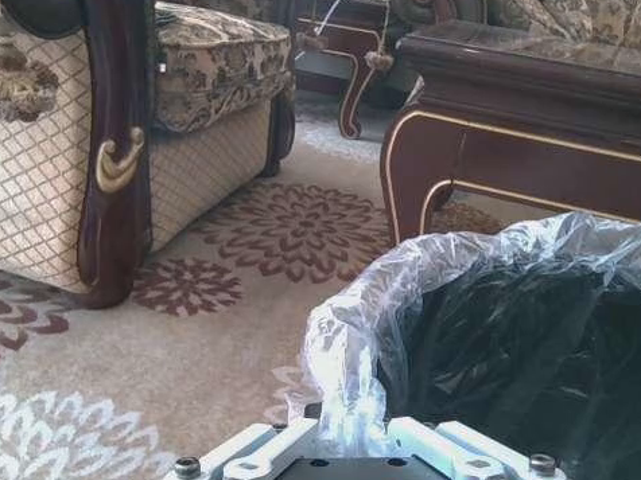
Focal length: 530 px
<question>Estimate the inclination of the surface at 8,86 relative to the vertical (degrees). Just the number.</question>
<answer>46</answer>
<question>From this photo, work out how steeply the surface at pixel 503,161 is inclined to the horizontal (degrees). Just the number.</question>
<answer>89</answer>
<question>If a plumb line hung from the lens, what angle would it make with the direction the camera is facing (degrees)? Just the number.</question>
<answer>64</answer>
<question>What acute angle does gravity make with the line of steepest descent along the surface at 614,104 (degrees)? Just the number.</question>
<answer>27</answer>
